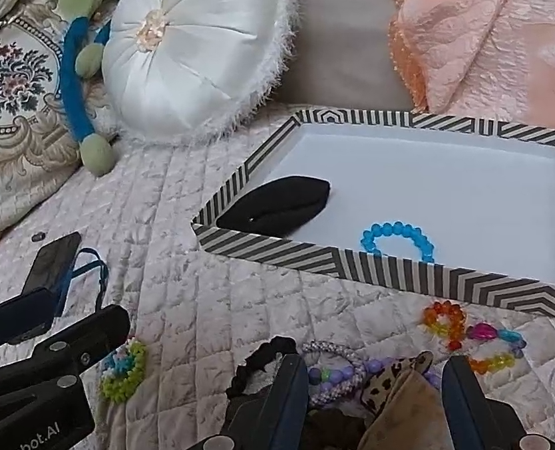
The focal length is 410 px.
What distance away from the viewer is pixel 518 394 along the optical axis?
0.20m

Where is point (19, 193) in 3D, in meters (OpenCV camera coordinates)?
(-0.445, -0.062, 0.601)

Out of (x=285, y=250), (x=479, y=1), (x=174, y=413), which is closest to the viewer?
(x=174, y=413)

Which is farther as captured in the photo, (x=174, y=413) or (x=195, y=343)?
(x=195, y=343)

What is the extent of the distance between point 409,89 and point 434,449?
459 mm

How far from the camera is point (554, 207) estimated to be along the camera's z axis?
317 mm

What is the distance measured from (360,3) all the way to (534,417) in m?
0.55

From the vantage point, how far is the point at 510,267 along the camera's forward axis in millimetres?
279

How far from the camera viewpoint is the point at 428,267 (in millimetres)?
264

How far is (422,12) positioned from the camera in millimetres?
424

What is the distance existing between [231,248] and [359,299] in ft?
0.42

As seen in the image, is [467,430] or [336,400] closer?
[467,430]

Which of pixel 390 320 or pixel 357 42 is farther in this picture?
pixel 357 42

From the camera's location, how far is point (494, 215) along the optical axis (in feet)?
1.08

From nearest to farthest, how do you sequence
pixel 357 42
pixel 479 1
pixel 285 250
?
1. pixel 285 250
2. pixel 479 1
3. pixel 357 42

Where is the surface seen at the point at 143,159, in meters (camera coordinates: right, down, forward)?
(-0.216, -0.105, 0.628)

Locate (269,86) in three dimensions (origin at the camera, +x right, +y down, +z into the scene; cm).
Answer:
(-1.7, -18.8, 54.1)

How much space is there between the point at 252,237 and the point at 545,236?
24.8 cm

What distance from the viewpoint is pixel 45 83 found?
647 mm

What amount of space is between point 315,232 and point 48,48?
690mm

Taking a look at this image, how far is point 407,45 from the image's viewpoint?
1.538 feet

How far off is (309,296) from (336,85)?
16.64 inches

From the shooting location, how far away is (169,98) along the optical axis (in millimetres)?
568
